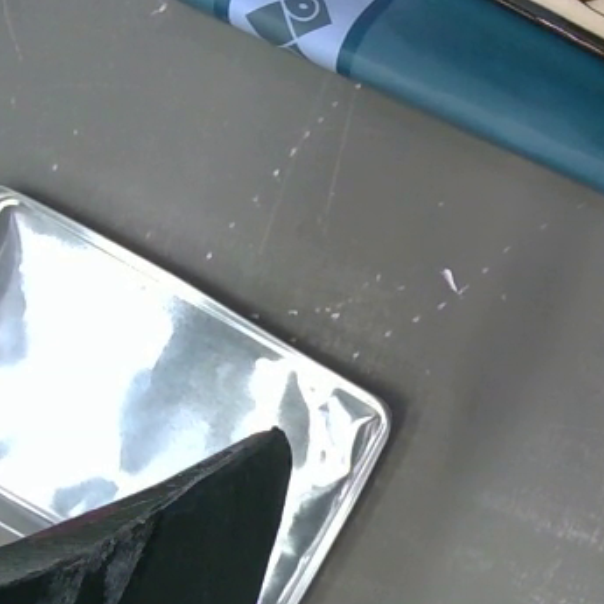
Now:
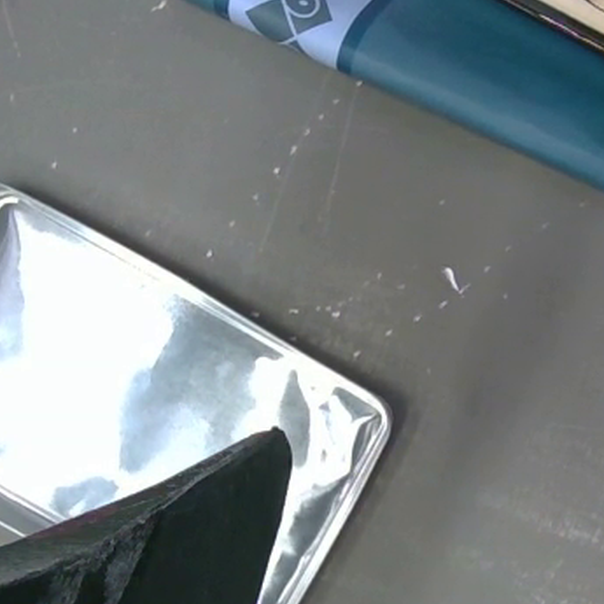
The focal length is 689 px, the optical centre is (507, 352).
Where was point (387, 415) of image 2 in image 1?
[387, 416]
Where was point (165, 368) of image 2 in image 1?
[165, 369]
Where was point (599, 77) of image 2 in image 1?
[597, 80]
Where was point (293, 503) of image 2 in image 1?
[292, 503]
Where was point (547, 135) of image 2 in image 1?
[545, 137]
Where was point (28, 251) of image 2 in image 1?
[30, 253]
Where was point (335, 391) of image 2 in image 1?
[334, 392]
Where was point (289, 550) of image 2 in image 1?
[289, 550]
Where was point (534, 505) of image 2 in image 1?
[533, 505]
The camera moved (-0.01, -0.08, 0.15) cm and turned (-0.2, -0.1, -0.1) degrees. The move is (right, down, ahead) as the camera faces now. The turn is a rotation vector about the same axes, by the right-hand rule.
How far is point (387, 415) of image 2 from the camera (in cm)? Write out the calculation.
Match in image 1: (387, 416)
Lens distortion: small
Corrected for the turn = (387, 416) rotated by (0.2, 0.1, 0.1) degrees = (388, 413)
Parallax in y = 413 - 415 = -2 px, too small to triangulate
Depth ≈ 27.9 cm
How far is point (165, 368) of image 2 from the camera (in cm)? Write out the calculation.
Match in image 1: (165, 369)
Lens distortion: small
Corrected for the turn = (165, 369) rotated by (0.2, 0.1, 0.1) degrees = (166, 366)
Parallax in y = 366 - 368 = -2 px, too small to triangulate
Depth ≈ 27.8 cm
